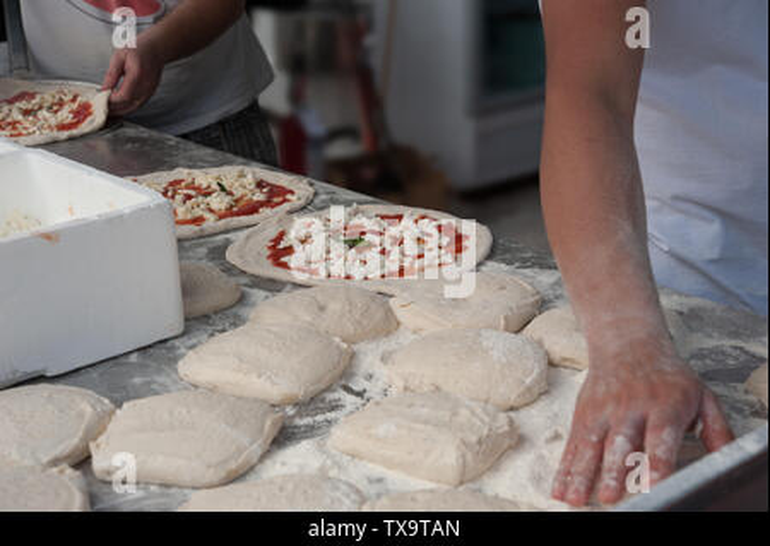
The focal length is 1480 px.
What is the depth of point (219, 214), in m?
1.653
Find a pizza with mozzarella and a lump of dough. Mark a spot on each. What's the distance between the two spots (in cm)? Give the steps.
Pizza with mozzarella: pixel (361, 247), depth ≈ 153.4 cm
Lump of dough: pixel (185, 439), depth ≈ 111.9 cm
Offset across the image ≈ 19.8 cm
Depth offset = 153.4 − 111.9 = 41.5 cm
Straight-line distance = √(offset across the image² + depth offset²) = √(19.8² + 41.5²) = 46.0 cm
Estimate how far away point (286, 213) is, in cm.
166.0
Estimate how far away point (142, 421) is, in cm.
114.5
